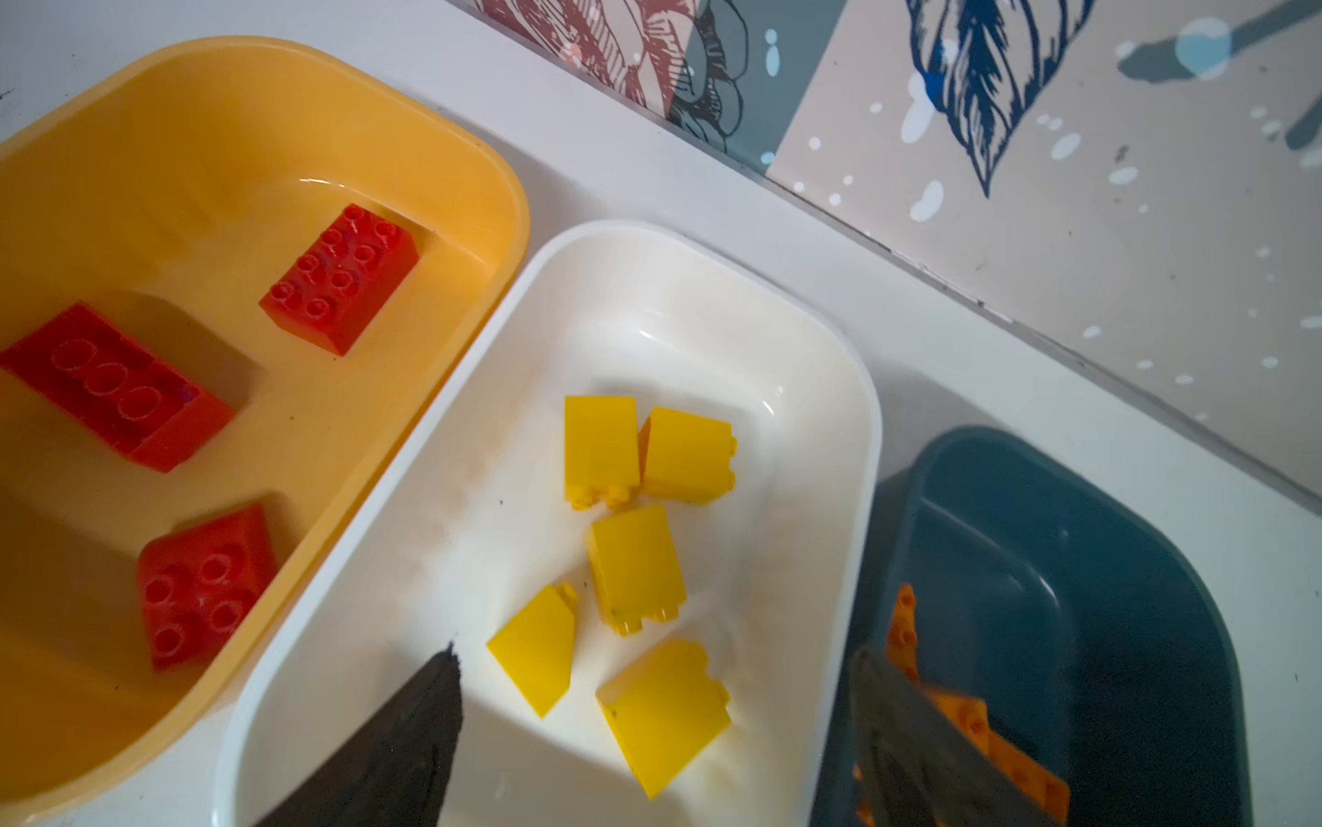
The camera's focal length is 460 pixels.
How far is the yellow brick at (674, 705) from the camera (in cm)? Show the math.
True span ≈ 4.0 cm
Edge pixels: (620, 748), (710, 678)
Span in the image = √((710 - 620)² + (748 - 678)²) = 114 px
Depth = focal length · true span / span in the image = 460 · 4.0 / 114 = 16.1 cm
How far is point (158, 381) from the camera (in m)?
0.180
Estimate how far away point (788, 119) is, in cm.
33.2
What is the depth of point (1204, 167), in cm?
26.3
